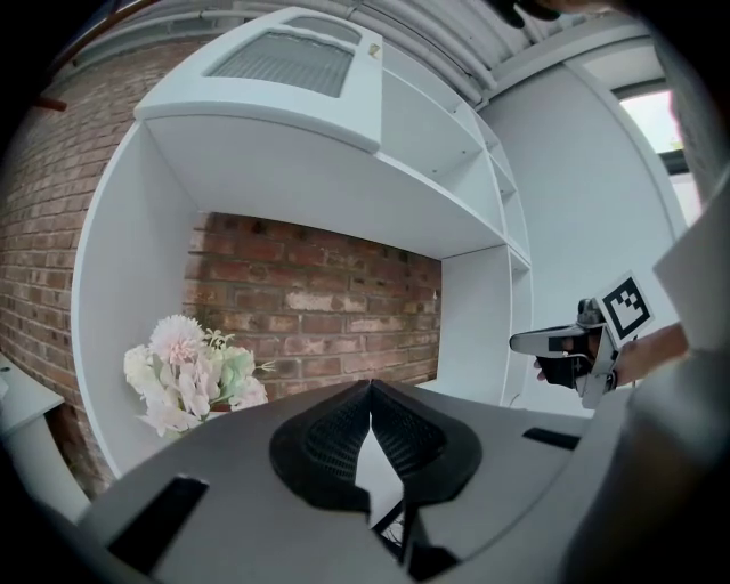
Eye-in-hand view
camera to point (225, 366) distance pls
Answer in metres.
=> approximately 0.141 m
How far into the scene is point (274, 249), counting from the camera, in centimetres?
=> approximately 39.9 cm
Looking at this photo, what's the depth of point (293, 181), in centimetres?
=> approximately 22.2 cm
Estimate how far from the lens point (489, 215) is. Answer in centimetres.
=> approximately 39.3 cm
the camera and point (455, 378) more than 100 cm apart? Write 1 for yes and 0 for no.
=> 0
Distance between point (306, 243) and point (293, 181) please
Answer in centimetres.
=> approximately 22.6 cm
